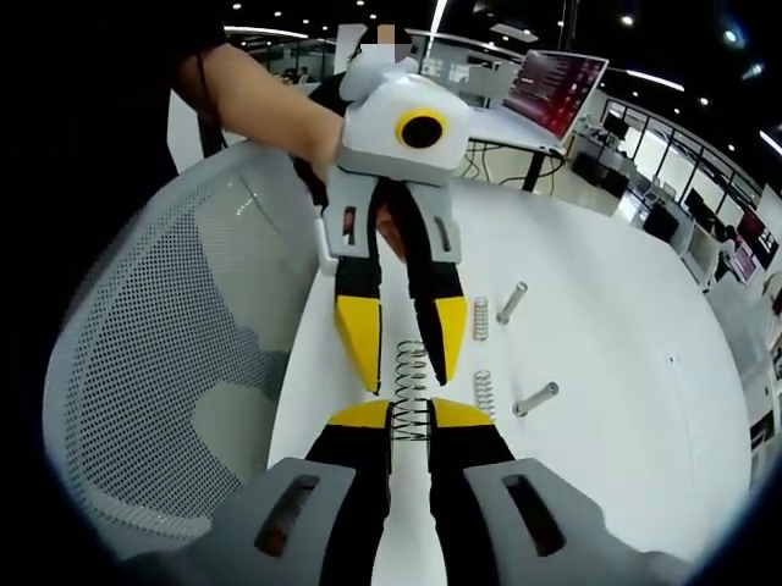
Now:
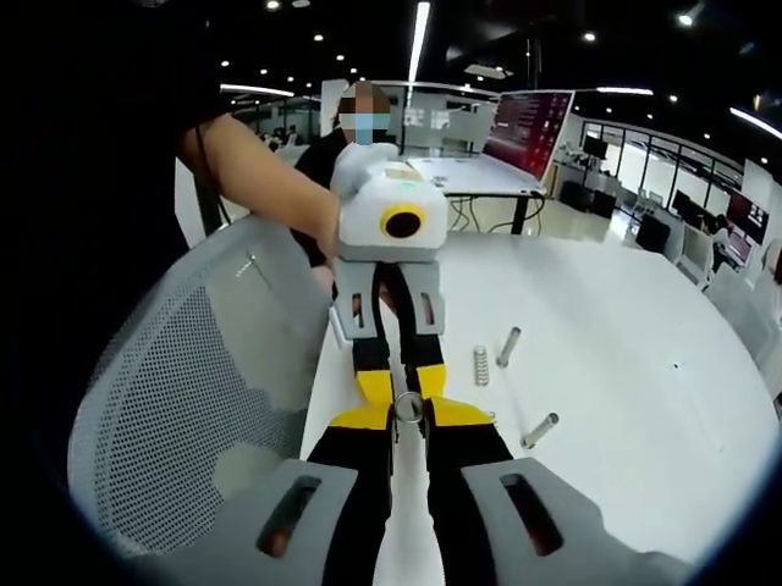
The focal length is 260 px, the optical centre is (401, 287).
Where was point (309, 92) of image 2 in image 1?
[325, 35]
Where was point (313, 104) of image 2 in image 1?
[327, 47]
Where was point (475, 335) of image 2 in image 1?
[480, 284]
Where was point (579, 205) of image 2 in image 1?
[591, 179]
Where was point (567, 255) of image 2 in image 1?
[577, 221]
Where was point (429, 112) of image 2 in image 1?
[448, 65]
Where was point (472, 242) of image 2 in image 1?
[482, 191]
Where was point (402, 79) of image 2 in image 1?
[424, 29]
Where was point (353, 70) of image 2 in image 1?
[373, 16]
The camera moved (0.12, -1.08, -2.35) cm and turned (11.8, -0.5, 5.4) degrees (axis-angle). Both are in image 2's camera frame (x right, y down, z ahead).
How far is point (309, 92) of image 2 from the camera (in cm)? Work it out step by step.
In image 1: (325, 35)
Lens distortion: too large to triangulate
Depth by eye ≈ 425.9 cm
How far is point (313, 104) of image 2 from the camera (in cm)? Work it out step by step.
In image 1: (327, 47)
Lens distortion: too large to triangulate
Depth by eye ≈ 435.9 cm
